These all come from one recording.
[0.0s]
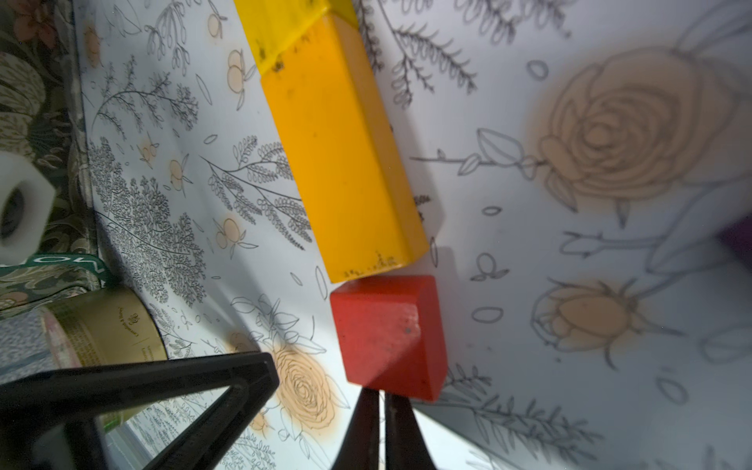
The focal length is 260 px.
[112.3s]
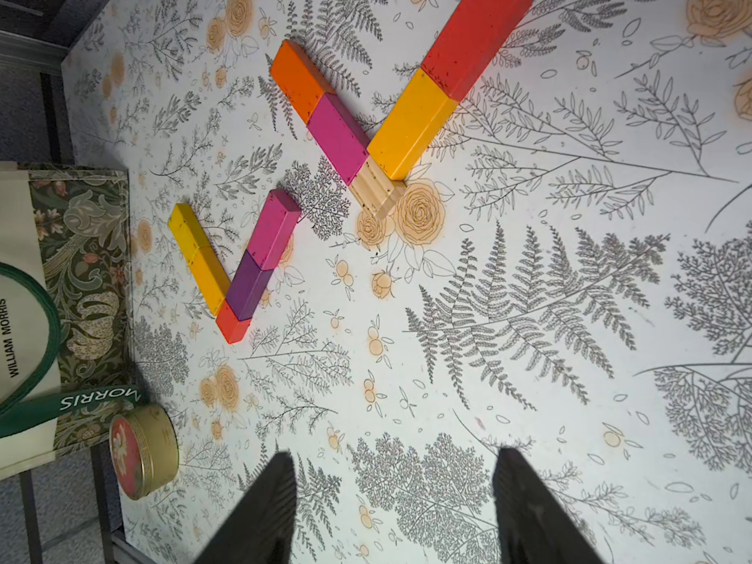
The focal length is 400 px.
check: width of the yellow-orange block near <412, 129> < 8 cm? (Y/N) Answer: Y.
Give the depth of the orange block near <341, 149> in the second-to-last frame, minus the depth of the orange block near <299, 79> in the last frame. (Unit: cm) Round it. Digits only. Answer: -23
